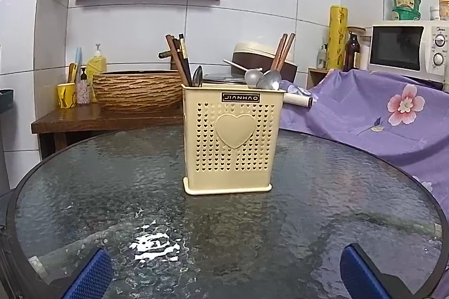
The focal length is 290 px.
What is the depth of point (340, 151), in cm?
67.9
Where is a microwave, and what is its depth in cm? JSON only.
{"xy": [412, 48], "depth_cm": 88.4}
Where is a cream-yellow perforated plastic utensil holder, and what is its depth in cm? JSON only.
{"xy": [231, 124], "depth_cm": 38.7}
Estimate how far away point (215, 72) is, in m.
1.378
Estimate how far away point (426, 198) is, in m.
0.434
